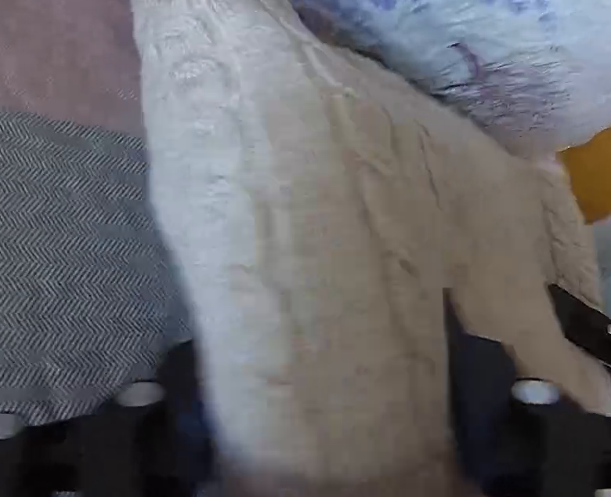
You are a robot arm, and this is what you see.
- Please report the distance between the lens and point <450, 453>. Measure in centimetres.
- 9.1 cm from the camera.
- how far away is point <57, 11> from the camera in this shot
Measure in centimetres.
- 12.7 cm from the camera.
- How distant is point <146, 249> from point <193, 37>, in centimetres?
- Estimated: 5.8 cm.
- What's the distance from my viewpoint to point <257, 359>, in centimetres?
- I'd say 8.5 cm.
- Guess how far point <202, 318> is from the lens. Measure in centimetres.
- Around 9.1 cm.
- Between point <193, 37> and point <84, 39>, which is further from where the shot was taken?
- It would be point <84, 39>.
- What distance is point <146, 249> from the camera at, in centimetres?
- I'd estimate 12.7 cm.
